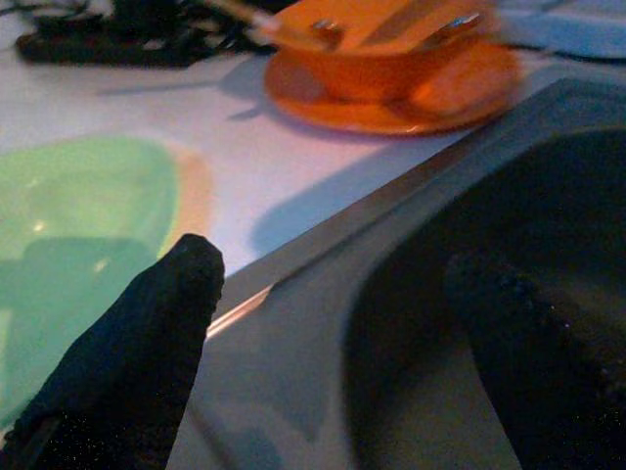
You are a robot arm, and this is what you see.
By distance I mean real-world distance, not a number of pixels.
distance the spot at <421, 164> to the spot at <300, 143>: 9 centimeters
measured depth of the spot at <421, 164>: 25 centimeters
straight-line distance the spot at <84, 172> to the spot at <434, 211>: 22 centimeters
